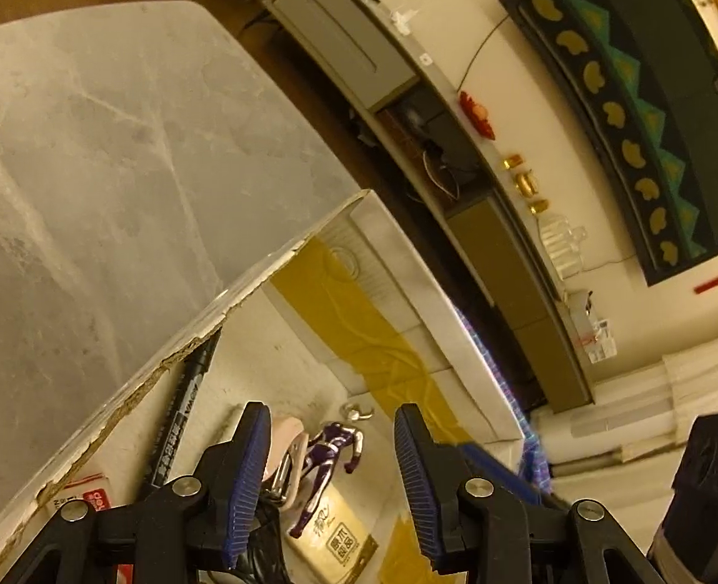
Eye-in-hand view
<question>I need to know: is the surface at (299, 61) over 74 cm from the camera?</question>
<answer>yep</answer>
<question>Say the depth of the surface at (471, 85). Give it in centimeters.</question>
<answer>141.2 cm.</answer>
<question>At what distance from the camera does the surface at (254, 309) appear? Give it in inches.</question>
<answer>I'd estimate 10.7 in.</answer>
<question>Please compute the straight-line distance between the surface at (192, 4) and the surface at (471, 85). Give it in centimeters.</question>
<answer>Straight line: 134.8 cm.</answer>
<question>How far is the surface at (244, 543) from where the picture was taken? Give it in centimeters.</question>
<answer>The depth is 6.8 cm.</answer>
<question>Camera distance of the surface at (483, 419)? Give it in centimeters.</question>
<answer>The camera is 27.2 cm from the surface at (483, 419).</answer>
